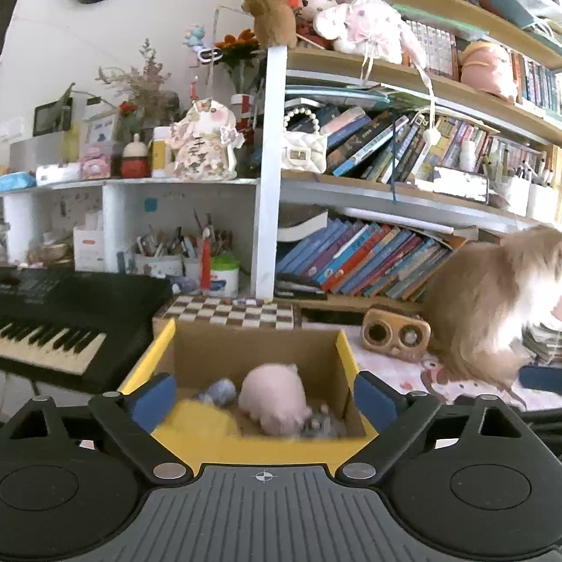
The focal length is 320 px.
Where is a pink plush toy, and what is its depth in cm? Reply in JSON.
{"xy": [273, 395], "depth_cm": 37.6}
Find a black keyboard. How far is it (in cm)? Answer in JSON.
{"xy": [39, 324], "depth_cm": 56.6}
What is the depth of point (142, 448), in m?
0.066
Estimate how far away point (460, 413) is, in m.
0.080
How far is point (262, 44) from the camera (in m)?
0.528
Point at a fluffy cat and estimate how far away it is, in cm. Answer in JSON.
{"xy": [491, 291], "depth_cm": 53.9}
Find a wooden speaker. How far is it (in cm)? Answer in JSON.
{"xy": [395, 334], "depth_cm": 58.3}
